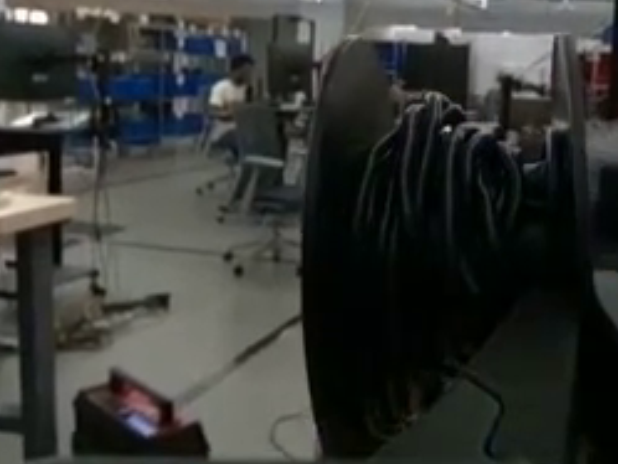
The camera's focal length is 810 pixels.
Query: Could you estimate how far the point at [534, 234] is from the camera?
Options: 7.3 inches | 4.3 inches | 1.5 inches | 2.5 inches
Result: 4.3 inches
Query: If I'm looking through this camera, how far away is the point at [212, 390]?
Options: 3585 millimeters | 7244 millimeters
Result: 3585 millimeters
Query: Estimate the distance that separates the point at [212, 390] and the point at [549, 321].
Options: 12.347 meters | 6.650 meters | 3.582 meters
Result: 3.582 meters
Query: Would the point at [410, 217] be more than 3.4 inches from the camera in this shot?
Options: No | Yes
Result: Yes
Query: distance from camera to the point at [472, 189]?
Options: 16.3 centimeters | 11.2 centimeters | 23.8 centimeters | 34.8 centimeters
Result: 11.2 centimeters
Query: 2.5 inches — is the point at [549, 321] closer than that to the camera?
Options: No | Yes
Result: No
